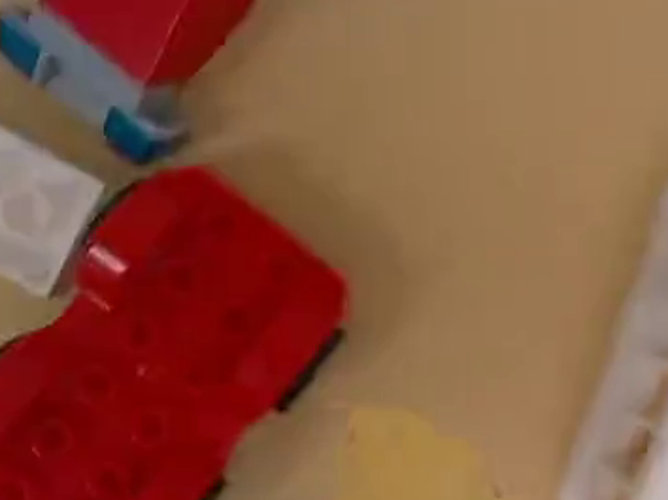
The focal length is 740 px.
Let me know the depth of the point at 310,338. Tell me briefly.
Along the camera's viewing axis, the point at 310,338 is 17.1 centimeters out.

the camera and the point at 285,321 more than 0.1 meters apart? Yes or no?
yes

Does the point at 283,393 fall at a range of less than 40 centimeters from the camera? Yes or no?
yes

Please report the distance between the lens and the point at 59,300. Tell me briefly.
From where the picture was taken, the point at 59,300 is about 20.6 centimeters away.

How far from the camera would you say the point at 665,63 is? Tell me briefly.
The range from the camera to the point at 665,63 is 18.8 centimeters.

